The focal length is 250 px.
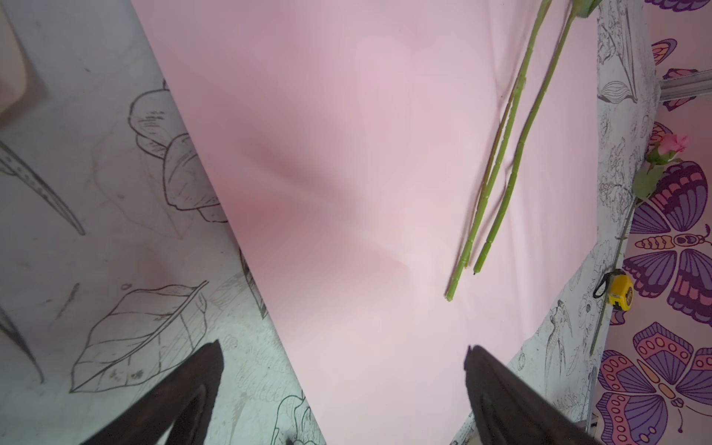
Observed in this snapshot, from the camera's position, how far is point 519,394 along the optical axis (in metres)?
0.067

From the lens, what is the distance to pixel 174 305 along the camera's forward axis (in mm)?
117

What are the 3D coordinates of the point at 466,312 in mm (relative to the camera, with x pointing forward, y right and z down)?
(242, 121, 86)

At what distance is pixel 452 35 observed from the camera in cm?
19.5

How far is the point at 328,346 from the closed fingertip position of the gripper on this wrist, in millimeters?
74

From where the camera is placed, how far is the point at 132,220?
10.6 centimetres

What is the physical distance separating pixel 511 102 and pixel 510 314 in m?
0.218

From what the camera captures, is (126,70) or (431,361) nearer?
(126,70)

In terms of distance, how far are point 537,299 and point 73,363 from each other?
0.431 m

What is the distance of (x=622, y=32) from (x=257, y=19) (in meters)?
0.591

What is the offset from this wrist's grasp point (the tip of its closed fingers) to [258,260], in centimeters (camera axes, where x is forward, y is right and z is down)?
(4.0, -4.4, -2.9)

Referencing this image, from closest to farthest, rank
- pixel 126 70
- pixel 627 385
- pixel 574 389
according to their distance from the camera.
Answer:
pixel 126 70 → pixel 574 389 → pixel 627 385

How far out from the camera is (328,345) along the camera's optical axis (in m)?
0.162

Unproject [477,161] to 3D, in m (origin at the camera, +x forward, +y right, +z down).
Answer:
(0.228, 0.124, -0.048)

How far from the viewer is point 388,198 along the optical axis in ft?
0.577

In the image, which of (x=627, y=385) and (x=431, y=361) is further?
(x=627, y=385)

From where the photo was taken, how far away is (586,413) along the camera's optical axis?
500 millimetres

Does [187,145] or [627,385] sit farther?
[627,385]

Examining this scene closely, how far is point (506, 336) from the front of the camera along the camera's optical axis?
29.1 cm

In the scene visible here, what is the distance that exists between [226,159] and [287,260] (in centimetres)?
5.9

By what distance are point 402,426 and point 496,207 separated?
8.13 inches

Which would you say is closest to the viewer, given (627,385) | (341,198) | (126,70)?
(126,70)

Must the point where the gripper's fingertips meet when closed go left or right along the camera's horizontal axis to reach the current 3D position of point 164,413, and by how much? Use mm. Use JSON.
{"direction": "left", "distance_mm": 46}

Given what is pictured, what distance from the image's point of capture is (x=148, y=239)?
109mm

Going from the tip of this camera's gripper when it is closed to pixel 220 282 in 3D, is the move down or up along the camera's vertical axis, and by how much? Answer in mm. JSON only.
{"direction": "up", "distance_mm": 20}

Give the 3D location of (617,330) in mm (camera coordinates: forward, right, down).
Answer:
(560, 617, 237)

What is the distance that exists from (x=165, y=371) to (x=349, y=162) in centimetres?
13.9
